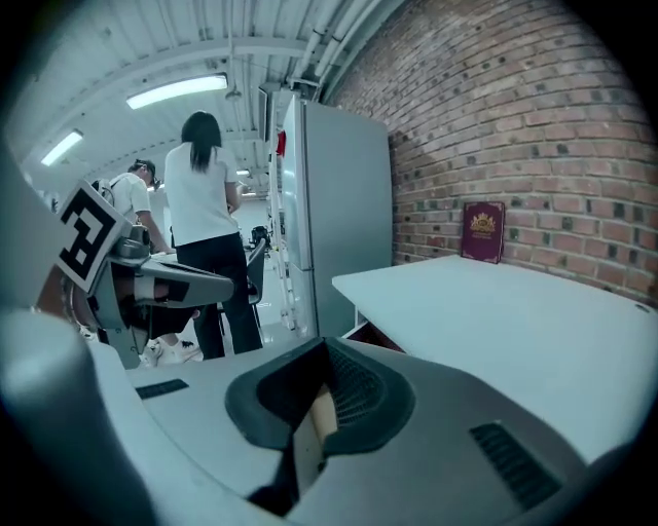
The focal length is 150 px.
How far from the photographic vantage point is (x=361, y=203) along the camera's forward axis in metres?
0.751

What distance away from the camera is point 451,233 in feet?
1.923

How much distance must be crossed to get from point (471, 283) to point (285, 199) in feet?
3.163

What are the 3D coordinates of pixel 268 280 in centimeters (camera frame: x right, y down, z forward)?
(-107.6, 39.6, 273.8)

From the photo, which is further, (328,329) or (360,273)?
(328,329)

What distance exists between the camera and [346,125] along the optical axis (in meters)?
0.641

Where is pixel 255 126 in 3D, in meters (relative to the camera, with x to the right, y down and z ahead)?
(-1.390, -2.574, 2.300)

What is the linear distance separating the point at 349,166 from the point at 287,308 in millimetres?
1203

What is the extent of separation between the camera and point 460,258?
0.518 m

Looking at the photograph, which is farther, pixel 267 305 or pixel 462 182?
pixel 267 305

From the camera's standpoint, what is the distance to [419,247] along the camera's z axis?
2.519 ft

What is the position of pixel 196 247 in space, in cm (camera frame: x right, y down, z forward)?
(-59.0, -5.6, 58.0)

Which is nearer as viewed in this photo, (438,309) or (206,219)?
(438,309)

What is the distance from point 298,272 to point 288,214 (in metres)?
0.350

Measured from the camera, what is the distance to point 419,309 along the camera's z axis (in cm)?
21.9

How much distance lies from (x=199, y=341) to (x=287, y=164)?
118.6 centimetres

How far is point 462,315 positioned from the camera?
18.4 cm

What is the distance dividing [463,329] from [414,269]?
283 mm

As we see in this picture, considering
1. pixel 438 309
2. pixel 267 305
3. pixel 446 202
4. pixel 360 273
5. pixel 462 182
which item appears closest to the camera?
pixel 438 309

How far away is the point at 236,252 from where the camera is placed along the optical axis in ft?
2.332

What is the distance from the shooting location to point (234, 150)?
9.341ft

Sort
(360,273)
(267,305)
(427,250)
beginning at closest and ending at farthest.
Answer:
(360,273) < (427,250) < (267,305)

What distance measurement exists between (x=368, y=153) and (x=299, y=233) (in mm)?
566
